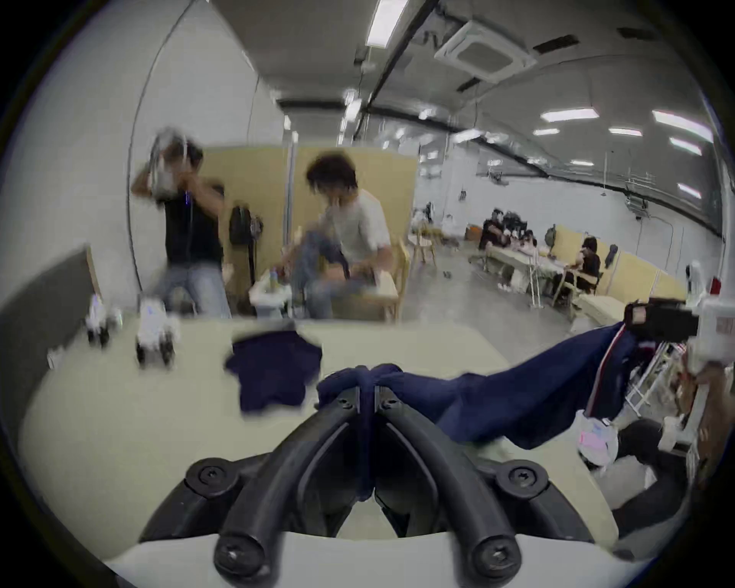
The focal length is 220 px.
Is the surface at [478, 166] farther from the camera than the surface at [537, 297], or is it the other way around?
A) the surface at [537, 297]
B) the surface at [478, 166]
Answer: B
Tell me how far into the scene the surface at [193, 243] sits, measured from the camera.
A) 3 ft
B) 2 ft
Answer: A
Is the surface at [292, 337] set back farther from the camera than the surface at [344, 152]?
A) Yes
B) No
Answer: B
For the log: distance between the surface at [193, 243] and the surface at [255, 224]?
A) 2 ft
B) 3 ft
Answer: A
